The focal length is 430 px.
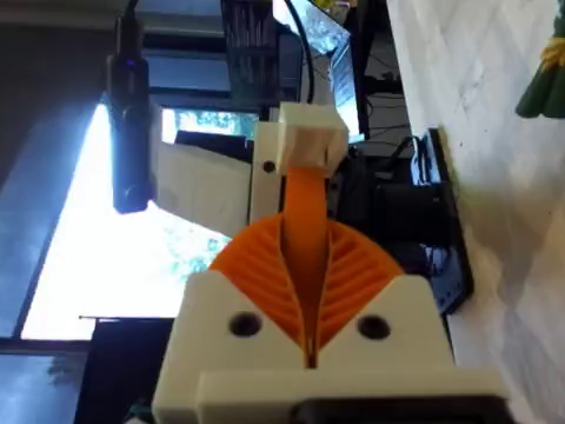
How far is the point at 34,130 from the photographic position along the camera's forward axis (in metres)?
3.008

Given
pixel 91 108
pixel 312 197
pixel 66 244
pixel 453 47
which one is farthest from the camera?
pixel 91 108

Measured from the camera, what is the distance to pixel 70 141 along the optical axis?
9.826ft

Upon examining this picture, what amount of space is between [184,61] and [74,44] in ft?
2.762

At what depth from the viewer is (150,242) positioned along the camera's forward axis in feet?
9.011

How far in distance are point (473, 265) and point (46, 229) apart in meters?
2.813

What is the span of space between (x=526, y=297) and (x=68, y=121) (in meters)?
3.303

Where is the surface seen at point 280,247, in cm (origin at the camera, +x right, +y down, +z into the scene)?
(-0.1, 1.3, 15.6)

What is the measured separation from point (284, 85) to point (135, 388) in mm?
1510

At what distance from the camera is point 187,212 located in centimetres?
32.4

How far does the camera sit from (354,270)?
13.7 cm

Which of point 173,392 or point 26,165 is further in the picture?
point 26,165

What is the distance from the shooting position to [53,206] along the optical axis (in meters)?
2.762

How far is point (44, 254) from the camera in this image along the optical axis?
8.538 ft

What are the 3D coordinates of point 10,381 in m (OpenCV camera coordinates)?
(-1.402, 0.872, 2.276)

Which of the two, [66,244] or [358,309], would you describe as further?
[66,244]

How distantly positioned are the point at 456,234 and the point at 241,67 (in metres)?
1.884

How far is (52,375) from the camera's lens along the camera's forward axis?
2301 mm

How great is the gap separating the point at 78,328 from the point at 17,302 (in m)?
0.371

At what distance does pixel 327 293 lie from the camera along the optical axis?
0.132 metres

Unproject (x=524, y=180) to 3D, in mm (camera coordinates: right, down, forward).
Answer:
(178, -23, 310)

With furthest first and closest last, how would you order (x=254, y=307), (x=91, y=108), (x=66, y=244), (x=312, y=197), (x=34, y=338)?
(x=91, y=108) → (x=66, y=244) → (x=34, y=338) → (x=312, y=197) → (x=254, y=307)

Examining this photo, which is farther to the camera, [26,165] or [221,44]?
[221,44]
